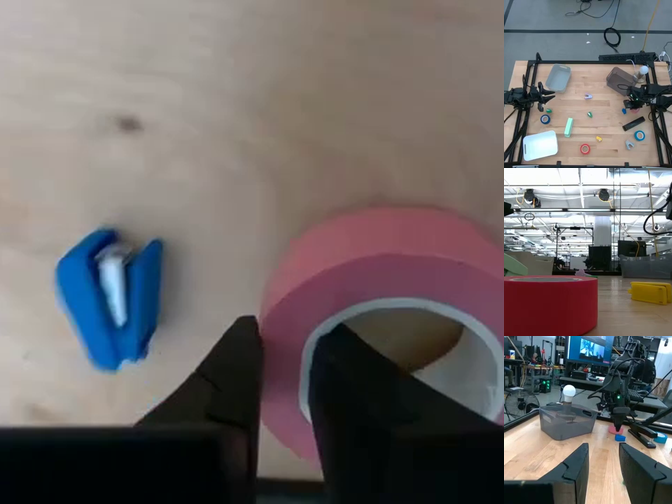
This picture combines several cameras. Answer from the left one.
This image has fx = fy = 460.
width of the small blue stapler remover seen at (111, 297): 0.027 m
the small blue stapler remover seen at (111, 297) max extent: 0.039 m
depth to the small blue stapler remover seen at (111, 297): 0.121 m
